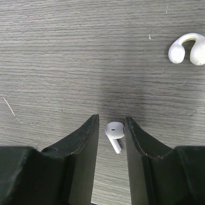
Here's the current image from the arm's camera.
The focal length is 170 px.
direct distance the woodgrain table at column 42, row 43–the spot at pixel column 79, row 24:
4 centimetres
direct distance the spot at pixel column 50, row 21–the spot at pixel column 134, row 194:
15 centimetres
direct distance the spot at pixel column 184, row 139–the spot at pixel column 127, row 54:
9 centimetres
